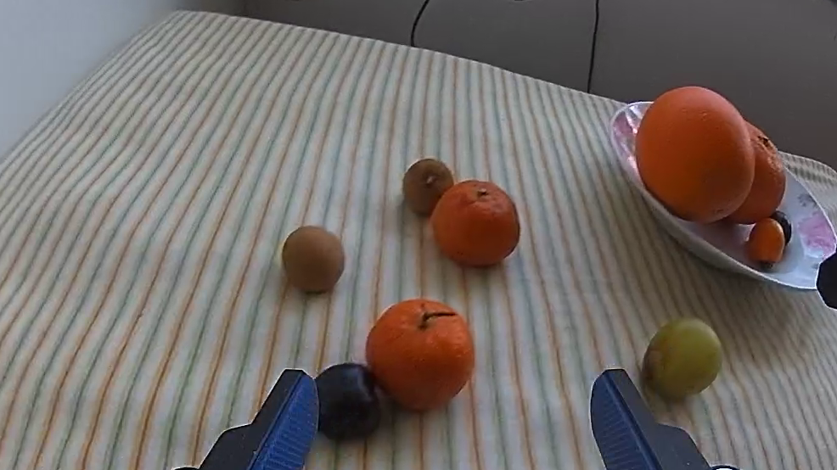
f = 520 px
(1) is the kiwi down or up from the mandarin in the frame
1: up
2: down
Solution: 1
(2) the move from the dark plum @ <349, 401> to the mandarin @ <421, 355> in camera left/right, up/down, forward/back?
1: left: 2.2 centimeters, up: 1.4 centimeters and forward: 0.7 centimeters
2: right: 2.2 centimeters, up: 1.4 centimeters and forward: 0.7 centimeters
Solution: 2
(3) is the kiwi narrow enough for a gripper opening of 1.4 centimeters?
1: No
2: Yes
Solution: 1
